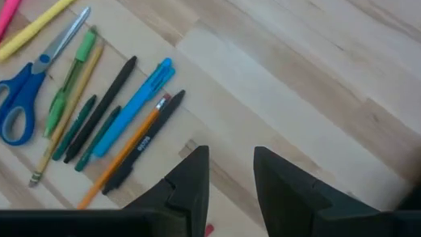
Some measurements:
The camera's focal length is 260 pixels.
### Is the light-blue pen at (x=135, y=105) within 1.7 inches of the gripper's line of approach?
no

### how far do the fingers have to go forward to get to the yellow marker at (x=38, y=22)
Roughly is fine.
23 centimetres more.

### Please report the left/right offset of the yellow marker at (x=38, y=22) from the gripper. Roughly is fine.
It comes to 21 centimetres to the left.

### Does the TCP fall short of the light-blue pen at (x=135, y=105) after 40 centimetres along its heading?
no

